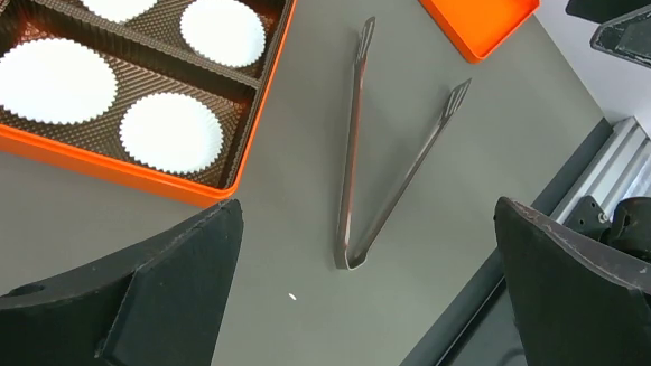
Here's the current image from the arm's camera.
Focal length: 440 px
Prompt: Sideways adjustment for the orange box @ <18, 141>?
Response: It comes to 0.235 meters to the left.

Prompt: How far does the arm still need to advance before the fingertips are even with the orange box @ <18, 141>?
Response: That'd be 0.110 meters.

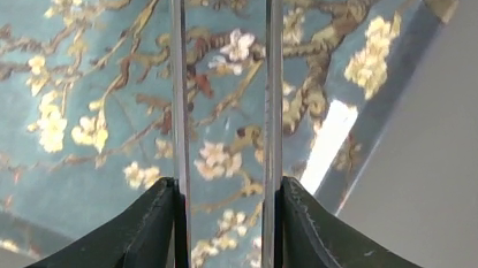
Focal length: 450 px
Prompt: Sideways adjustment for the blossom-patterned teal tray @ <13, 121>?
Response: It comes to 0.122 meters to the left.

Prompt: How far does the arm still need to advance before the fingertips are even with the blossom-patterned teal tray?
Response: That'd be 0.085 meters.

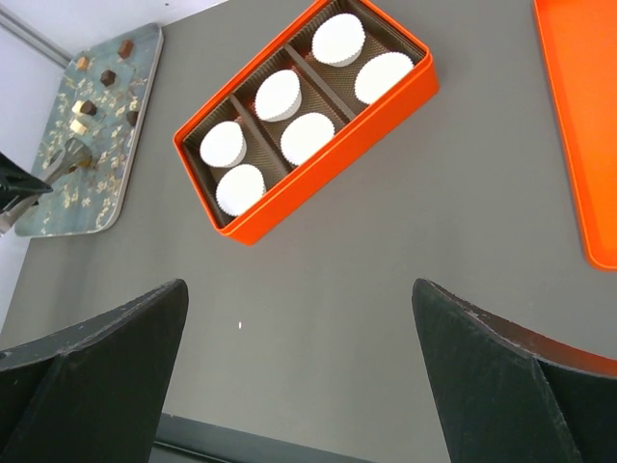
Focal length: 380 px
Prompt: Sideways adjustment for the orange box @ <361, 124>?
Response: It comes to 0.063 meters to the right.

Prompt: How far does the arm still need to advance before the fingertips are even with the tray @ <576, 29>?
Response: That'd be 0.341 meters.

